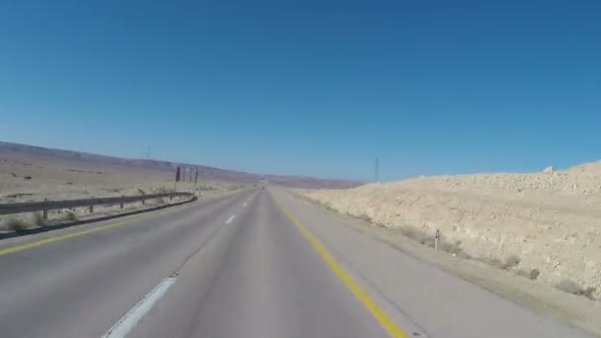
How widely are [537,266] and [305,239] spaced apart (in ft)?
25.8

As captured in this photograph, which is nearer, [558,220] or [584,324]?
[584,324]

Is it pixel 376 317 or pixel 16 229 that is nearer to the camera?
pixel 376 317

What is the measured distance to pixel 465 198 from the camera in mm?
36594

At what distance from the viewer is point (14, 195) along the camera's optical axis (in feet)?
107

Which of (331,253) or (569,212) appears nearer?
(331,253)

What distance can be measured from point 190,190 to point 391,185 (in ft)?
108

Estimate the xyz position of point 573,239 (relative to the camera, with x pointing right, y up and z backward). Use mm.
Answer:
(10295, -2662, -17422)

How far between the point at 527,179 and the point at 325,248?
140 ft

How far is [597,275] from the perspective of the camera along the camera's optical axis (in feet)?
44.2

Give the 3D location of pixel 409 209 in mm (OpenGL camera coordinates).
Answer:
(7860, -2881, -33281)

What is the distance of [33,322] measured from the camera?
5262 millimetres

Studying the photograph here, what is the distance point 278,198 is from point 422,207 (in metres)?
33.2

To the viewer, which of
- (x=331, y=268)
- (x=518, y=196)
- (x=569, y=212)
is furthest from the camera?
(x=518, y=196)

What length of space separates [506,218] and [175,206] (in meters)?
21.7

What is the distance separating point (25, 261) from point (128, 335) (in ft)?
17.2

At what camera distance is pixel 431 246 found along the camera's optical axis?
1970cm

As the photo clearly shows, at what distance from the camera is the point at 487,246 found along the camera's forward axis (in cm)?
1947

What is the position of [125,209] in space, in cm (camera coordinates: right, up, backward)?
(-980, -224, -2584)

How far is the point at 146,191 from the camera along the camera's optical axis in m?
57.2

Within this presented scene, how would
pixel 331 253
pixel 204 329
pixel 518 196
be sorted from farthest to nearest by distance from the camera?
pixel 518 196, pixel 331 253, pixel 204 329

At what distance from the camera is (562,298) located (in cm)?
893

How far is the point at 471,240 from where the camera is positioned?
828 inches
